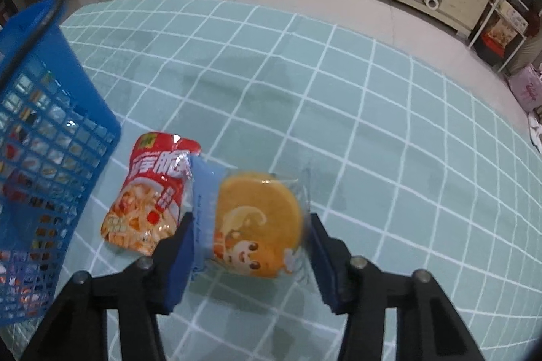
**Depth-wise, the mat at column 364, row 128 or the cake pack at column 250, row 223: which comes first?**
The cake pack.

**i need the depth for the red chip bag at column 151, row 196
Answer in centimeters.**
14.5 cm.

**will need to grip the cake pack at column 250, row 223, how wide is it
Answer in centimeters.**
5.1 cm.

